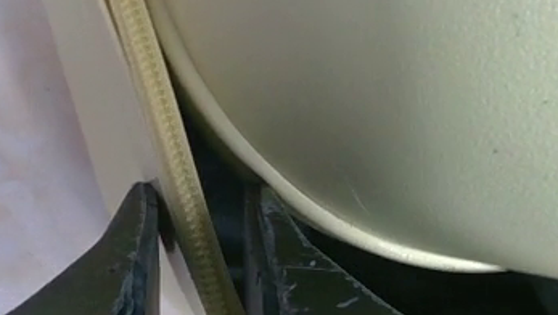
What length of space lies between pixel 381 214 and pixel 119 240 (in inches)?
2.24

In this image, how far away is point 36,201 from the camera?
230 millimetres

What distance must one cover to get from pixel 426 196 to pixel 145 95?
0.192ft

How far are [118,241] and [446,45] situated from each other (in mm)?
67

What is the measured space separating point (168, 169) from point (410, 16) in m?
0.051

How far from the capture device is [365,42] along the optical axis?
0.127m

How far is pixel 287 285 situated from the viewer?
0.311 feet

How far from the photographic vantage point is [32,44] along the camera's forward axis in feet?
0.758

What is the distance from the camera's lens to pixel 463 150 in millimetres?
136

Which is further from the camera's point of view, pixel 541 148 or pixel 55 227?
pixel 55 227

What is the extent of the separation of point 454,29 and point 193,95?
0.050m

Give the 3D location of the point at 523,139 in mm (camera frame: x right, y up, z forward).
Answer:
(45, 4, 135)

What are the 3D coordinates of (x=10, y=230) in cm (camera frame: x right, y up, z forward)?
(-9.0, -2.4, 22.6)

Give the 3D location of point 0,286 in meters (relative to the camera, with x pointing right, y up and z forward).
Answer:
(-0.092, -0.043, 0.224)

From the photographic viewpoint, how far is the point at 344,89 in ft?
0.430

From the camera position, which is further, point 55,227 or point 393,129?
point 55,227

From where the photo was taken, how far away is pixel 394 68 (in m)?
0.129

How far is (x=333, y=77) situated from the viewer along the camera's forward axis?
0.428ft

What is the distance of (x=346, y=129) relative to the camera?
0.135 metres
